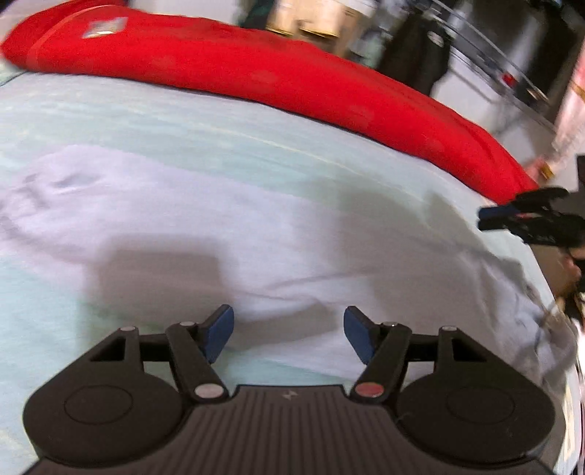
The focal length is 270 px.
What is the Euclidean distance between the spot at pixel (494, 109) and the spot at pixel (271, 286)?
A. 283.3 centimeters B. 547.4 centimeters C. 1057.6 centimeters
A. 283.3 centimeters
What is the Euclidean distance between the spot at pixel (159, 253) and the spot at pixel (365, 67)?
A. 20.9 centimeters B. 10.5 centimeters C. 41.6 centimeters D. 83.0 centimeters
D. 83.0 centimeters
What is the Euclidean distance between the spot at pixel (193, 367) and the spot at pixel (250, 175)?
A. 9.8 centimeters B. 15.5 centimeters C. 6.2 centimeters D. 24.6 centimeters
D. 24.6 centimeters
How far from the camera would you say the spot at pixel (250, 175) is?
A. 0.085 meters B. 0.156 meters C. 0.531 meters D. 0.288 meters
D. 0.288 meters
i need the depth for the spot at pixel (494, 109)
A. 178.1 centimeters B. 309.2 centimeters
A. 178.1 centimeters
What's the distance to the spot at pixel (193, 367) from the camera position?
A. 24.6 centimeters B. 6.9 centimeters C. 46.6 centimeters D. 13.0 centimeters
B. 6.9 centimeters
